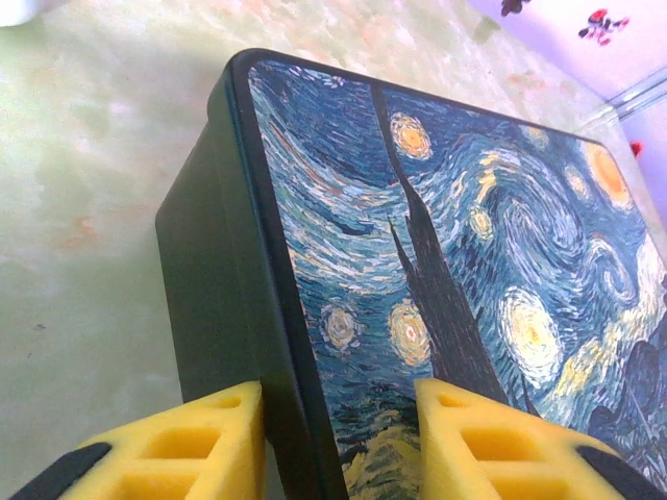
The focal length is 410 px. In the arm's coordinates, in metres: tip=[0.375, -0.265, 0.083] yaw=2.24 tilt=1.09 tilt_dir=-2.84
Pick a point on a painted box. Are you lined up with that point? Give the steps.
Painted box: pixel (367, 234)
Going straight down, the gripper lands at: (338, 377)
Error right in the picture ~ 0.001 m
Error up in the picture ~ 0.034 m
Picture right, in the arm's axes = (cos(yaw), sin(yaw)) = (cos(2.24), sin(2.24)) = (-0.620, 0.784)
Picture up, in the arm's axes = (-sin(yaw), cos(yaw)) = (-0.784, -0.620)
Move = error right * picture right + error up * picture up = 0.001 * (-0.620, 0.784) + 0.034 * (-0.784, -0.620) = (-0.027, -0.020) m
New position = tip + move = (0.375, -0.265) + (-0.027, -0.020) = (0.348, -0.285) m
Length of the move = sqrt((-0.027)**2 + (-0.020)**2) = 0.034 m
Lined up (within 0.02 m)? 0.034 >= 0.02, so no
